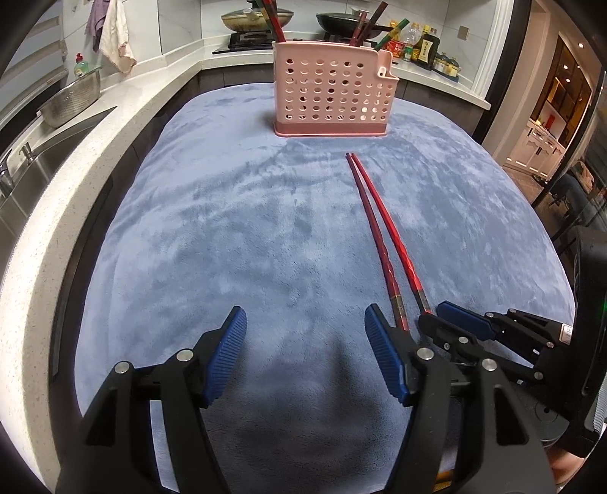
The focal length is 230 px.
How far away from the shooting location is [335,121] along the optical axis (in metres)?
0.307

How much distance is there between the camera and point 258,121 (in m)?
0.344

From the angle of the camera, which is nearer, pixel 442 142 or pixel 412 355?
pixel 412 355

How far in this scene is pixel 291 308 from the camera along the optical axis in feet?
0.565

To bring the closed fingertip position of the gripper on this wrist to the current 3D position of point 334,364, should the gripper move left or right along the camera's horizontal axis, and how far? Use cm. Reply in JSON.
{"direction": "right", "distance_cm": 2.2}

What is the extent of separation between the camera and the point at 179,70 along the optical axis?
46.3 cm

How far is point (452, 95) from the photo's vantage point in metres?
0.727

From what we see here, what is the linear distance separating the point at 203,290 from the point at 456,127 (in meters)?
0.634

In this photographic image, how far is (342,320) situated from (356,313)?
0.013m

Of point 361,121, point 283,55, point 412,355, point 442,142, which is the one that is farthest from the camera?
point 442,142

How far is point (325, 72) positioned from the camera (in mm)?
242

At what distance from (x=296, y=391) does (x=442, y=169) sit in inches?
13.48

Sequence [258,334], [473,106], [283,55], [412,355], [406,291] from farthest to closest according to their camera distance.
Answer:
1. [473,106]
2. [283,55]
3. [406,291]
4. [258,334]
5. [412,355]

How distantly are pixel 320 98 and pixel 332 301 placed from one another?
266 mm

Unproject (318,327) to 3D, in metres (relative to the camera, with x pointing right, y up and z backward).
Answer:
(0.011, -0.060, -0.166)

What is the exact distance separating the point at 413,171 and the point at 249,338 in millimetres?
285

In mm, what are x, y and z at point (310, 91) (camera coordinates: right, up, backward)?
(8, 209, -265)

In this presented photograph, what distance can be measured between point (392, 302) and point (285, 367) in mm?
99

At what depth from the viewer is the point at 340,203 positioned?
240 millimetres

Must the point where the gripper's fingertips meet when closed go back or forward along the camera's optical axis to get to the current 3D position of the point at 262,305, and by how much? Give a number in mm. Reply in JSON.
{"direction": "forward", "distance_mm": 41}

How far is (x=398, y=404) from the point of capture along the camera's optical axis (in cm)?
13.2

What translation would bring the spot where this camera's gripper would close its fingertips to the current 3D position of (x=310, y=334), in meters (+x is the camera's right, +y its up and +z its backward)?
(0.005, -0.029, -0.031)

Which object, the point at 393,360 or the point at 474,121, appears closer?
the point at 393,360

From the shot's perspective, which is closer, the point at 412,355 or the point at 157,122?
the point at 412,355

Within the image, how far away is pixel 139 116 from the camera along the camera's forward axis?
11.64 inches

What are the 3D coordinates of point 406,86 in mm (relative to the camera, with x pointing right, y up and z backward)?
(420, 652, -723)

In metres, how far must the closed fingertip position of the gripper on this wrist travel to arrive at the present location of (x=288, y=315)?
0.043
